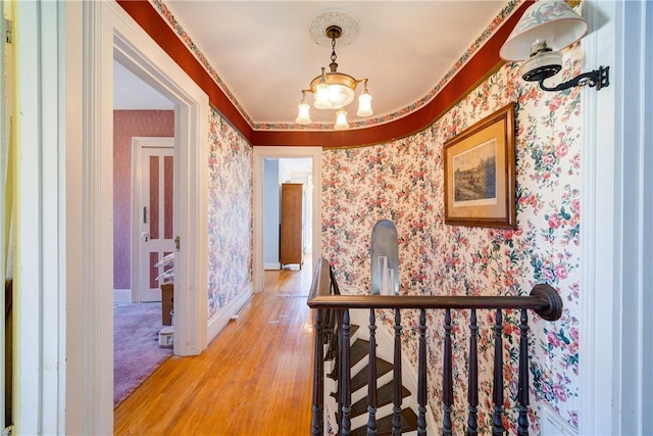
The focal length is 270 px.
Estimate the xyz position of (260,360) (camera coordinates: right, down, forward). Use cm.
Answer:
(-52, 113, 210)

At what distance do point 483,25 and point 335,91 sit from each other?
1.04m

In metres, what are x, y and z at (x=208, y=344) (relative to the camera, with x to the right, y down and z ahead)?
(-1.01, 1.08, 2.27)

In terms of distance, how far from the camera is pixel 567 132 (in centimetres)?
109

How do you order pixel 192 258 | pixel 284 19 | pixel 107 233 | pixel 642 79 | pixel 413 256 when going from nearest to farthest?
1. pixel 642 79
2. pixel 107 233
3. pixel 284 19
4. pixel 192 258
5. pixel 413 256

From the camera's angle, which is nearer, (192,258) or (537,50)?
(537,50)

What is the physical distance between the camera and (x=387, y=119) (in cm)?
326

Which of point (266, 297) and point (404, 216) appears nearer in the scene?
point (404, 216)

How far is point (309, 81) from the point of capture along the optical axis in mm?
2467

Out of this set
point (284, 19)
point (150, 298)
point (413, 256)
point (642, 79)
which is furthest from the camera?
point (150, 298)

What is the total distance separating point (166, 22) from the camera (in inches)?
64.0

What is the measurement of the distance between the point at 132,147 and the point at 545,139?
13.5 ft

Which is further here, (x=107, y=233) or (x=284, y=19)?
(x=284, y=19)

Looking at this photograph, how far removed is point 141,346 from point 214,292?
71cm

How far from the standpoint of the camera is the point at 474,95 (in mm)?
1823

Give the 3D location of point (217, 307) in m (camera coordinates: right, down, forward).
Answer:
(-1.03, 0.85, 2.52)

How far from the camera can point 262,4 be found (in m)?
1.54

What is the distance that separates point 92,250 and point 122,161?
289 centimetres

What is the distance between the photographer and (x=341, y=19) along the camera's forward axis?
1664 millimetres

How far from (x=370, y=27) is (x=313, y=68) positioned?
0.65 meters

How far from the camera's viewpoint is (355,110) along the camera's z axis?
3201 mm

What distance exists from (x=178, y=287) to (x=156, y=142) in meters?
2.24

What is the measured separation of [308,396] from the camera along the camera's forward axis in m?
1.72
